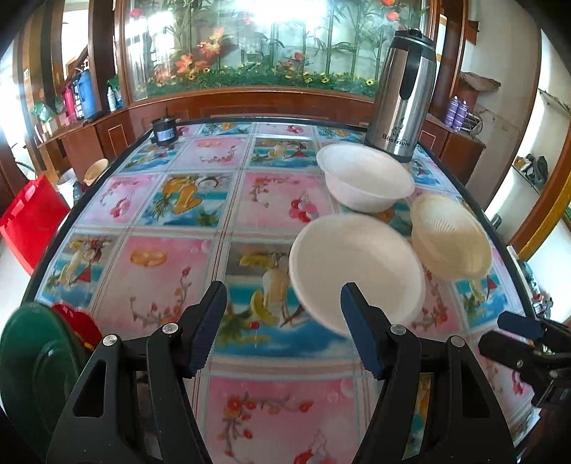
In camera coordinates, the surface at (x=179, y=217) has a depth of 27.0 centimetres.
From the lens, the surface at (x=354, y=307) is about 9.5 centimetres away.
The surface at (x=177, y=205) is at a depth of 28.7 centimetres.
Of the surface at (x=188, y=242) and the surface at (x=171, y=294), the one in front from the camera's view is the surface at (x=171, y=294).
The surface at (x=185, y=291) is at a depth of 20.1 centimetres.
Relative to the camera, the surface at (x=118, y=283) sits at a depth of 19.6 centimetres.
